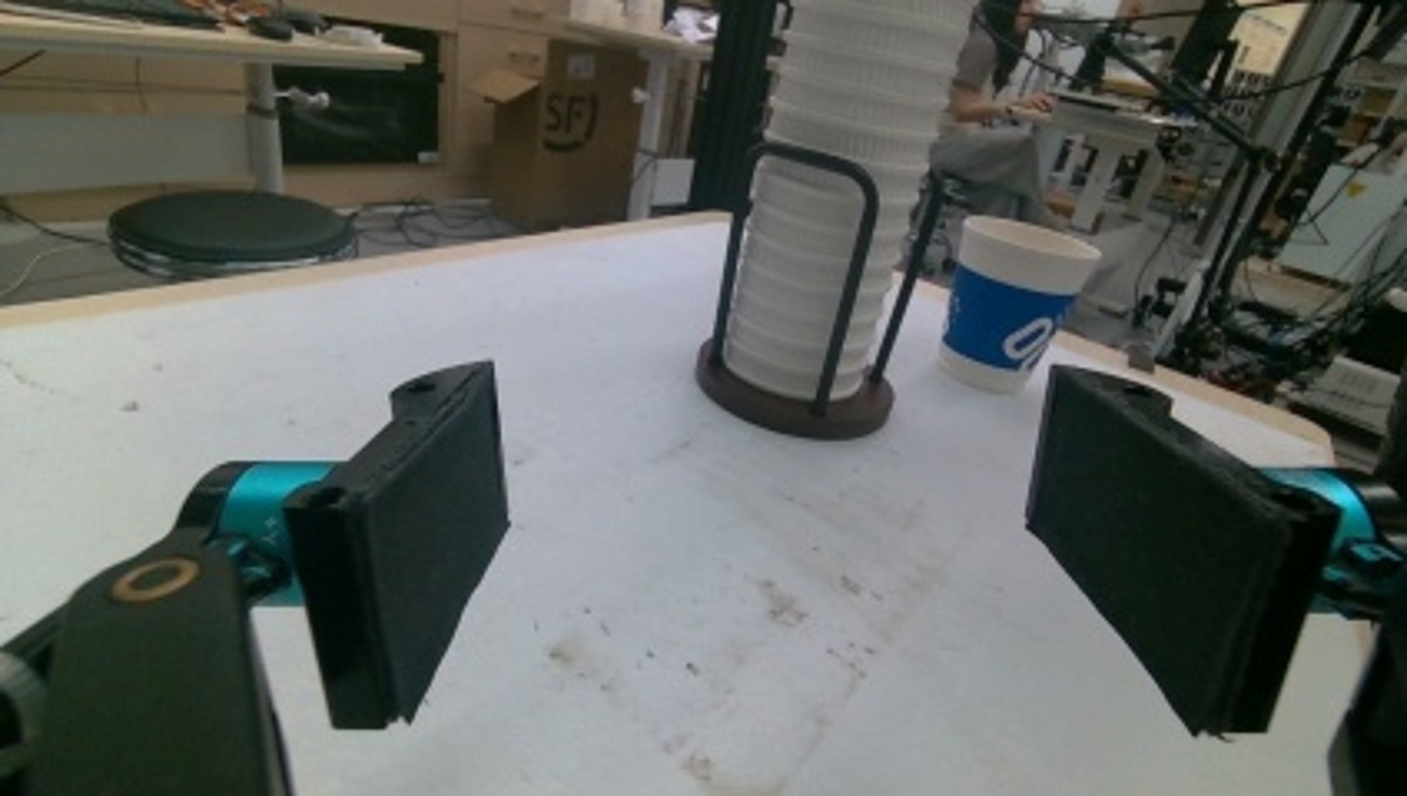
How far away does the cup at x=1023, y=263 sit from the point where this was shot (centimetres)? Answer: About 40.6 cm from the camera.
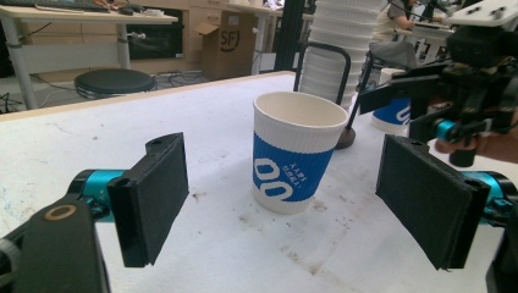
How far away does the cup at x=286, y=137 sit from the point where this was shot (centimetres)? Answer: About 19.4 cm from the camera.
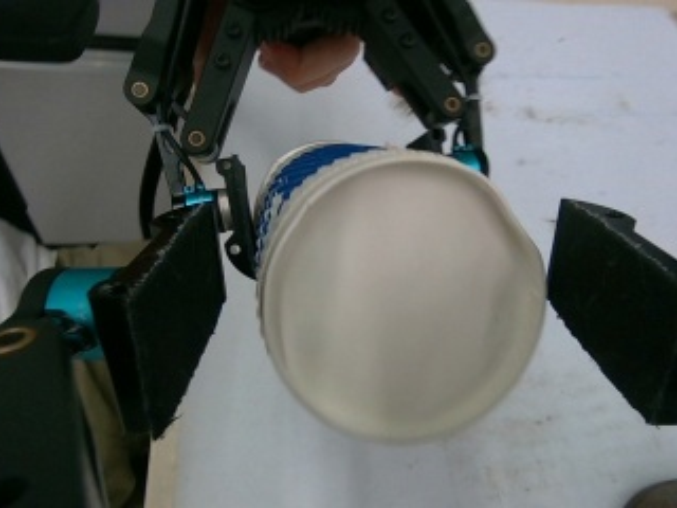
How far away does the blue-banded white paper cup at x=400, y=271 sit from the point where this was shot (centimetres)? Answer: About 9.7 cm from the camera.
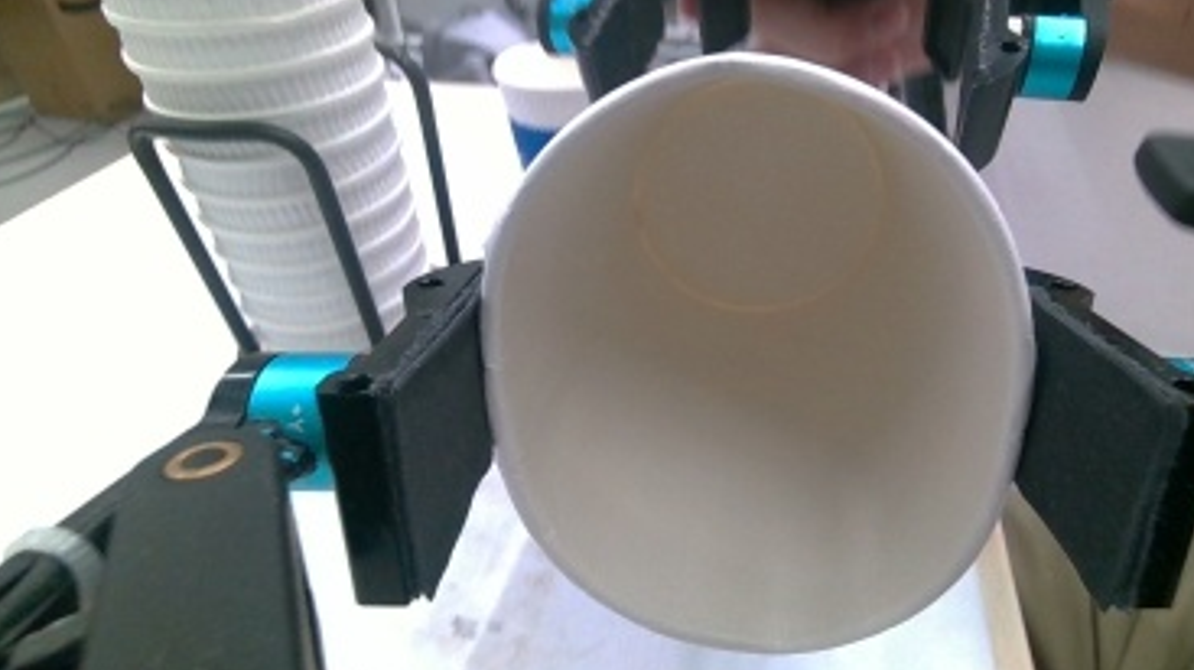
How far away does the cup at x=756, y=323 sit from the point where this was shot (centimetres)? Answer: About 15.5 cm from the camera.
